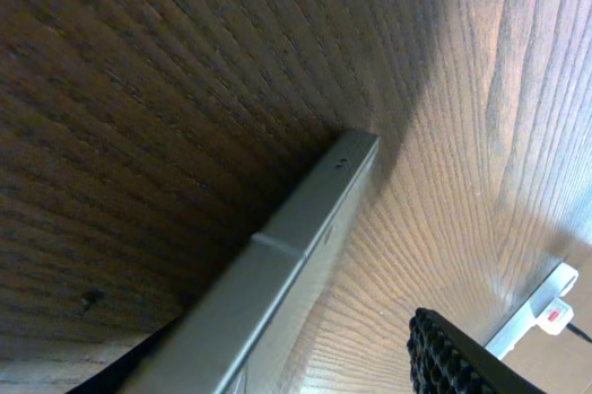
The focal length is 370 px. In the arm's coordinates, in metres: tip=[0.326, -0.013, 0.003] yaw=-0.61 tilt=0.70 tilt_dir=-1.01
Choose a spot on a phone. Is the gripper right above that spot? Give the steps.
Phone: pixel (306, 255)
Where the gripper would land: (267, 283)
Error right in the image ≈ -0.007 m (as if seen from straight overhead; perspective puts the point's pixel right of the landing spot)
Error up in the image ≈ 0.044 m
Image right, in the arm's axes = (cos(yaw), sin(yaw)) = (cos(-0.61), sin(-0.61)) = (0.820, -0.573)
Image up, in the arm's axes = (-sin(yaw), cos(yaw)) = (0.573, 0.820)
Move = error right × image right + error up × image up = -0.007 × (0.820, -0.573) + 0.044 × (0.573, 0.820) = (0.019, 0.040) m
Goal = tip + move = (0.326, -0.013) + (0.019, 0.040) = (0.345, 0.027) m
Length of the move = √(0.019² + 0.040²) = 0.044 m
Lined up (within 0.02 m)? 0.044 ≥ 0.02, so no
